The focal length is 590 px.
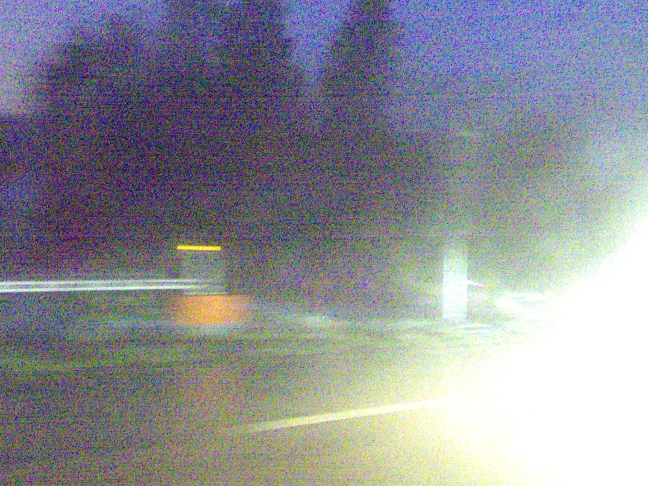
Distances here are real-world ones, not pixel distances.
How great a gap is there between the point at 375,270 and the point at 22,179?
11.6m

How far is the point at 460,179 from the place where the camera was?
1607 centimetres

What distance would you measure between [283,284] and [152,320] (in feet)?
24.4

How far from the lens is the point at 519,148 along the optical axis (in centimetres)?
3310

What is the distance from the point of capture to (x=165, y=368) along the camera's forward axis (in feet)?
32.7

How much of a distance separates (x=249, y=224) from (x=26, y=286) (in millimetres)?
8157

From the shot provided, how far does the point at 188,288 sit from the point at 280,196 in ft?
31.7

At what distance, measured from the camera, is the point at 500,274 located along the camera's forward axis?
24467 mm

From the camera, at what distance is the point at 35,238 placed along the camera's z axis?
1499cm

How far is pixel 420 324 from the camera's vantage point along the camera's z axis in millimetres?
14908

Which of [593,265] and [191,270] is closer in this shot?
[191,270]

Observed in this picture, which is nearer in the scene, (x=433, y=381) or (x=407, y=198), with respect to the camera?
(x=433, y=381)

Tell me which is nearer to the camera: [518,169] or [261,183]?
[261,183]

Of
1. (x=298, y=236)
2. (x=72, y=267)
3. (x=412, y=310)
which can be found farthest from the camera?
(x=298, y=236)

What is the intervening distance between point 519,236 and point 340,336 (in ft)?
46.9

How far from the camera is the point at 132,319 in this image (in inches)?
397

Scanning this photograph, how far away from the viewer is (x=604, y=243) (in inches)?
1193

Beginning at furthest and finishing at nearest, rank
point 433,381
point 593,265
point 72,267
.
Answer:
point 593,265 > point 72,267 > point 433,381

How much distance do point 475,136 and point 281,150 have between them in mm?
6612

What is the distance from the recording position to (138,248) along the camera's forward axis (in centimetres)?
1028

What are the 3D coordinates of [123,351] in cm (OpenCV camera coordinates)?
(-327, 171, 932)

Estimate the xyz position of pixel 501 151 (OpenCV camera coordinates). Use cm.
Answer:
(919, -460, 3363)

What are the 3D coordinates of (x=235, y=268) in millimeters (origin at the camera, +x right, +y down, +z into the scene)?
(-2464, 683, 16491)
